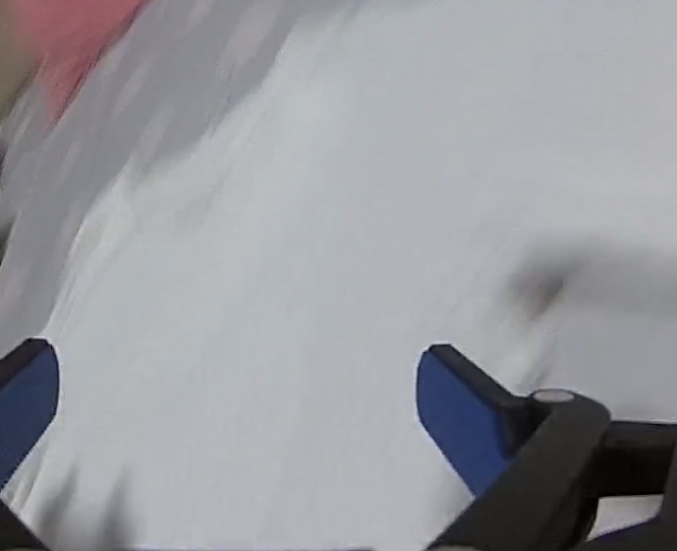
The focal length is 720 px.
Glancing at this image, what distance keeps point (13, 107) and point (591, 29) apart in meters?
1.456

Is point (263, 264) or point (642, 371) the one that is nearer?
point (642, 371)

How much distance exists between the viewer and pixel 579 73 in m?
0.282

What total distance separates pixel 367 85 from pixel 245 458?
211 mm

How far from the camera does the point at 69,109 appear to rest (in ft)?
3.378

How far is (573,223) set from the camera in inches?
10.08

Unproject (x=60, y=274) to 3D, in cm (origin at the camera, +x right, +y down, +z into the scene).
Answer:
(-27.0, 0.3, 68.1)

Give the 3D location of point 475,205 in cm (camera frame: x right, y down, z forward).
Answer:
(5.7, -2.8, 30.0)

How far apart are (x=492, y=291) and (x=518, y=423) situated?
175 millimetres

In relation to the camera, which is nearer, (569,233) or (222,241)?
(569,233)

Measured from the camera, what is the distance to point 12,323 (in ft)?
2.418

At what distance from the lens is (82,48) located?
1.062 m

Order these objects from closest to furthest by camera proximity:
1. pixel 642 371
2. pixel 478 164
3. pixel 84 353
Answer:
pixel 642 371 < pixel 478 164 < pixel 84 353

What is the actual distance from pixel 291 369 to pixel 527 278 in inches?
5.04

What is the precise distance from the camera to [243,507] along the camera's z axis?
0.322 metres

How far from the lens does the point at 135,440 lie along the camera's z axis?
422 mm

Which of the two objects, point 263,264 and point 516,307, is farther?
point 263,264

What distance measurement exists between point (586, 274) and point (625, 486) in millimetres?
164

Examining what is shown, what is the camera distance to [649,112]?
247mm

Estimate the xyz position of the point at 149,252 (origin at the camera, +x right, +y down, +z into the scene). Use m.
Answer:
(-0.139, -0.016, 0.529)

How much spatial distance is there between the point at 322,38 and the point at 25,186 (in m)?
0.705

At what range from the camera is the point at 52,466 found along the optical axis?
49.6 cm

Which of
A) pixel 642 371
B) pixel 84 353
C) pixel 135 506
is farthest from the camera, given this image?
pixel 84 353
